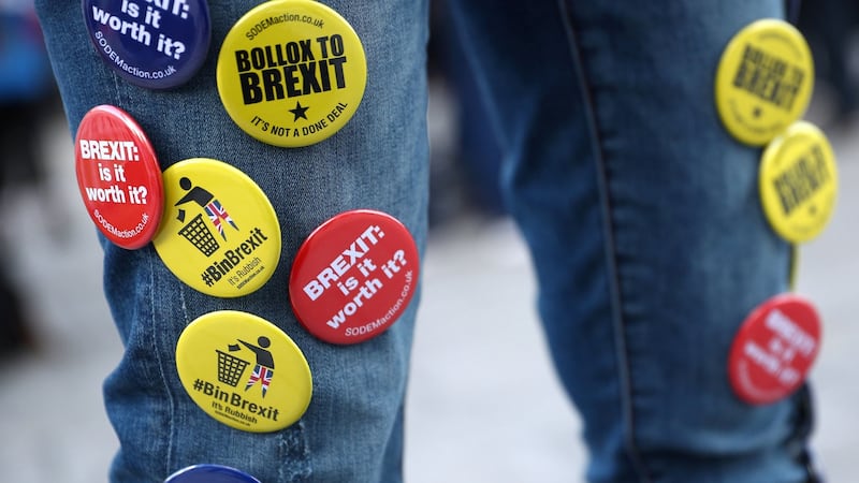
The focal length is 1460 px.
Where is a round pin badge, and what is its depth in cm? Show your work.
Pixel: (118, 176)
Edges: (100, 105), (137, 247)
Apparent size = √((137 − 100)² + (247 − 105)²) = 147 px
True size ≈ 5.7 cm
Distance = focal length × true size / apparent size = 1460 × 5.7 / 147 = 56.6 cm
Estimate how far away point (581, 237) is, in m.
0.748
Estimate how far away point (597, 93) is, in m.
0.705
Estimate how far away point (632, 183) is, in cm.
71.7
